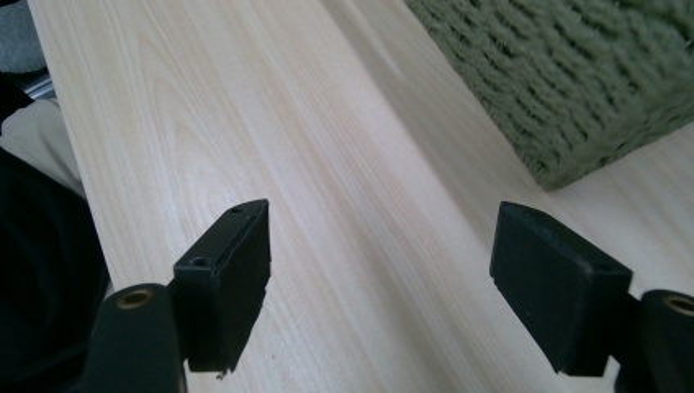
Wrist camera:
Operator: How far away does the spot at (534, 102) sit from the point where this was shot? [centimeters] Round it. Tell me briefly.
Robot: Somewhere near 15 cm.
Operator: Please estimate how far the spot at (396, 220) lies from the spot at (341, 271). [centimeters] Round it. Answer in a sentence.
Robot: I get 4 cm.
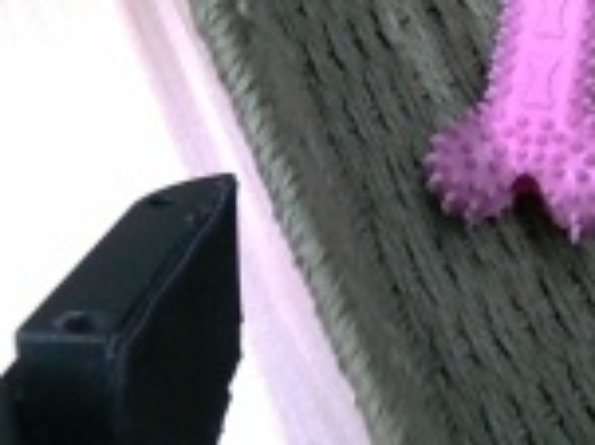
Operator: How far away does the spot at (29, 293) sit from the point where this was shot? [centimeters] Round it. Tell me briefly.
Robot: Somewhere near 29 cm.
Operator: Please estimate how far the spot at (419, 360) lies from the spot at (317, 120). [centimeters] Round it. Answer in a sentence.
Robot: I get 8 cm.
